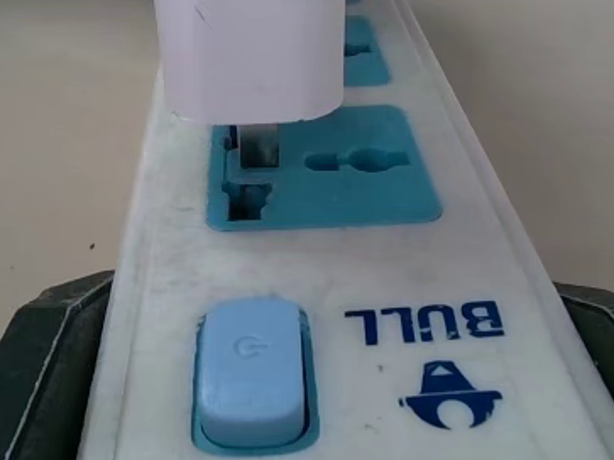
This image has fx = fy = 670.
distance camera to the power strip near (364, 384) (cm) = 6.9
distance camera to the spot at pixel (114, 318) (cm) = 7.5
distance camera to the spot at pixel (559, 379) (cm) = 6.9
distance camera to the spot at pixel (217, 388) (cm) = 6.5
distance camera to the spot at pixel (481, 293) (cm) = 7.8
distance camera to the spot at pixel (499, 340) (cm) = 7.3
